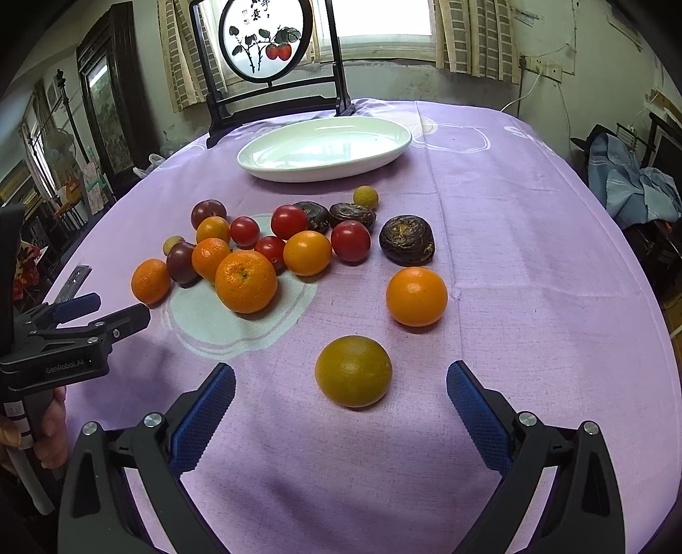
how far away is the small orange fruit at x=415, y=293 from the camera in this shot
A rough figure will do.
15 cm
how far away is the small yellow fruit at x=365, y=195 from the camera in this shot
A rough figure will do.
24 cm
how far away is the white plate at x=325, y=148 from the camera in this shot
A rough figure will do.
37 cm
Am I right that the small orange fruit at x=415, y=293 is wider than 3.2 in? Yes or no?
No
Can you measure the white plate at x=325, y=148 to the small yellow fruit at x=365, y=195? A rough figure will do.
19 cm
